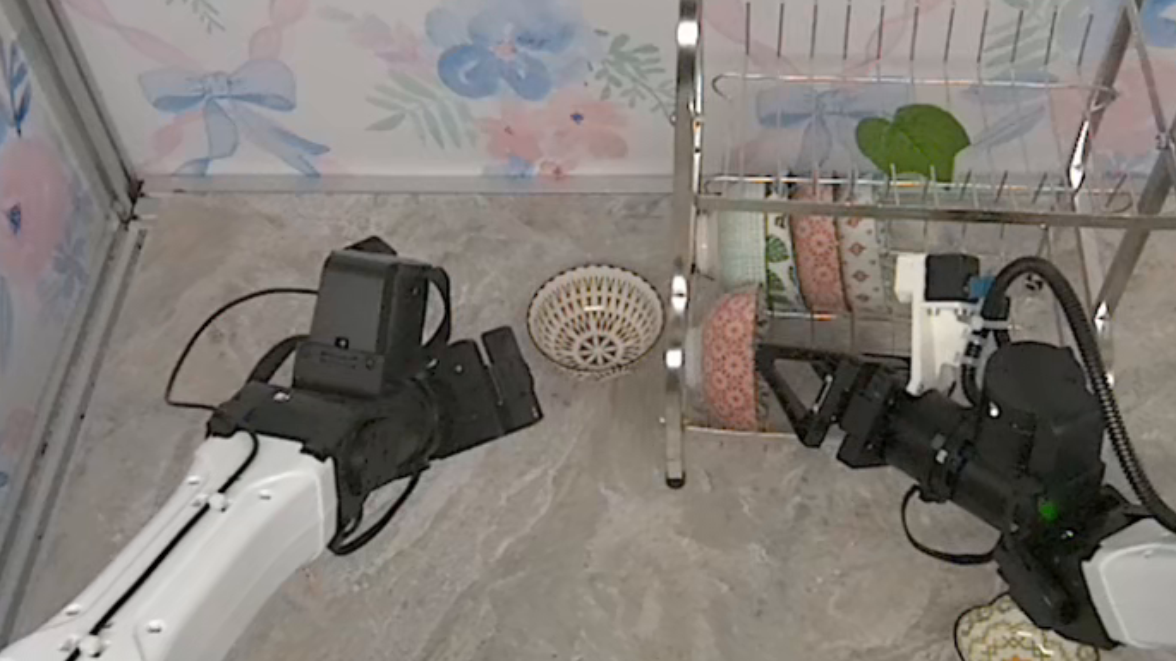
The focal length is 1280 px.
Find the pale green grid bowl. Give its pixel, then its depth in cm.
(742, 232), 101.7 cm
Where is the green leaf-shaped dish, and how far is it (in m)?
(922, 141), 0.874 m
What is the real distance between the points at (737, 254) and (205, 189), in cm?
55.6
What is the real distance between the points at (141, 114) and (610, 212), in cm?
44.7
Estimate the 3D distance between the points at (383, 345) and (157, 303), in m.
0.540
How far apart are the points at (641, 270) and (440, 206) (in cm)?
24.7
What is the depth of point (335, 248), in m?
1.186
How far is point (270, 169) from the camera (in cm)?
125.3
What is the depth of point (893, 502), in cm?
101.9
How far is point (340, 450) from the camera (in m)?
0.622
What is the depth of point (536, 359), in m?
1.034
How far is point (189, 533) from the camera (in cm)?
54.3
